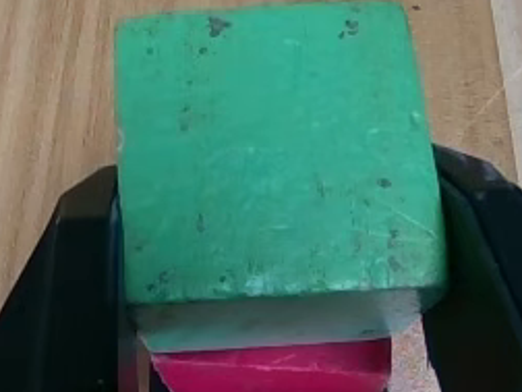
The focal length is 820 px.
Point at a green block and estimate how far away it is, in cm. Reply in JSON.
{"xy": [280, 193], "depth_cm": 9.9}
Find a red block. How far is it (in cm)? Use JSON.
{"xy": [299, 376], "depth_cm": 13.1}
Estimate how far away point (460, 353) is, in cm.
9.5
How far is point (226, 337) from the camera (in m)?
0.115
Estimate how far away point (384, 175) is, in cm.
10.0
